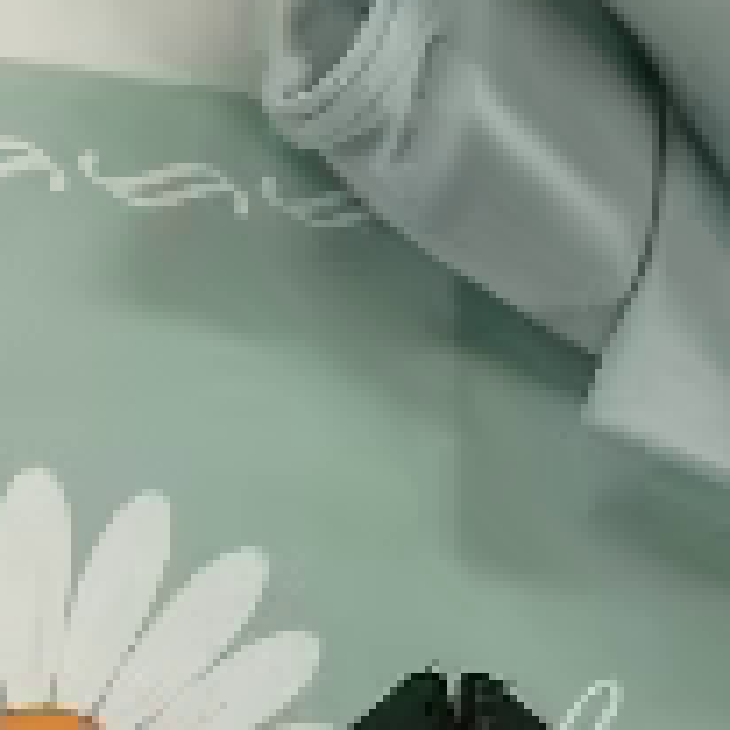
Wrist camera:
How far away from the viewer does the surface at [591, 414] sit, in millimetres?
315
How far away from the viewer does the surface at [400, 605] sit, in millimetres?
330
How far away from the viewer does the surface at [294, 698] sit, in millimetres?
319
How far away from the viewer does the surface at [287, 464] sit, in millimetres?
323
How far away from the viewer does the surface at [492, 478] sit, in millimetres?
341
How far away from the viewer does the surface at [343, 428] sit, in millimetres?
329
